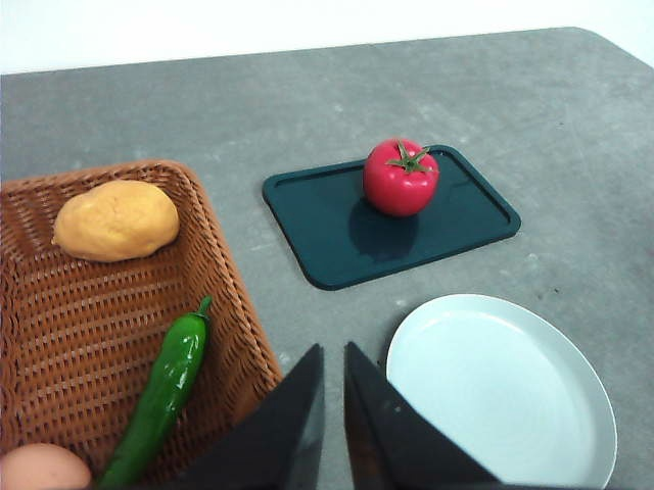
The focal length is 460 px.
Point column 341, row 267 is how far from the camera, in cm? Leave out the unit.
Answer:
45.8
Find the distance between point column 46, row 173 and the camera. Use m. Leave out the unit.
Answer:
0.489
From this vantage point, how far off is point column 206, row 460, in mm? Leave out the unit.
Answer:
73
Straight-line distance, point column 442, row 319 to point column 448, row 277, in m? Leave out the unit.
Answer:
0.061
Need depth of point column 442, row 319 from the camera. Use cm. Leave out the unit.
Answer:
42.9
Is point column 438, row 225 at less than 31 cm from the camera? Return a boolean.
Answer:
False
